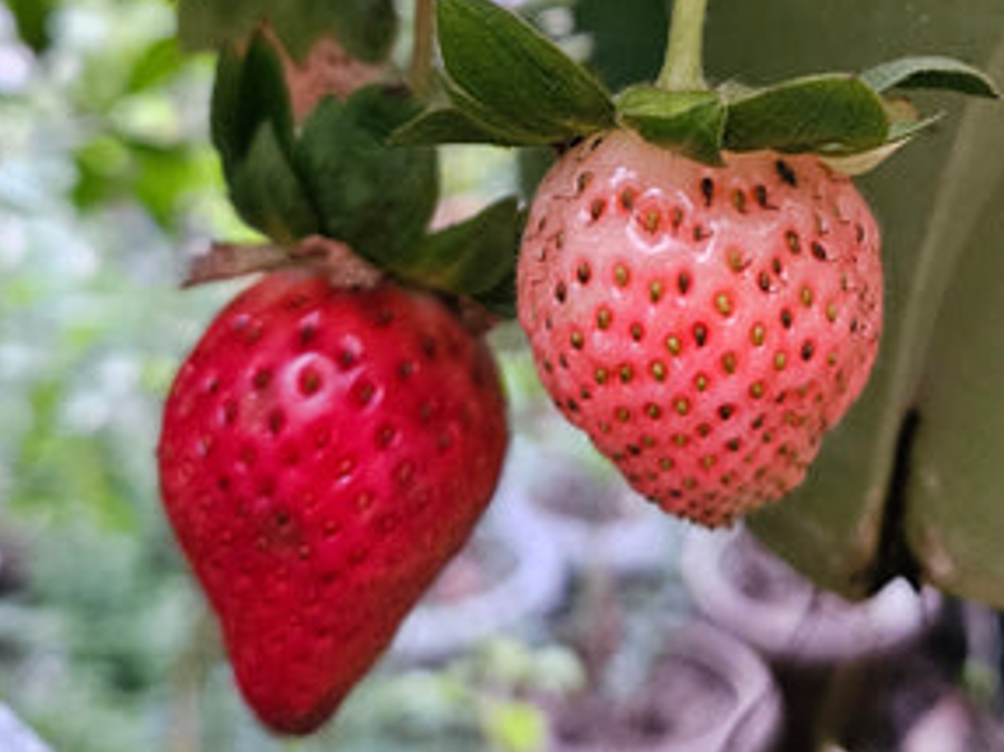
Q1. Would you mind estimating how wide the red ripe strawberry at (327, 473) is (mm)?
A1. 28

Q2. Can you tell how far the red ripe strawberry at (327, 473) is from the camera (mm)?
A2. 220

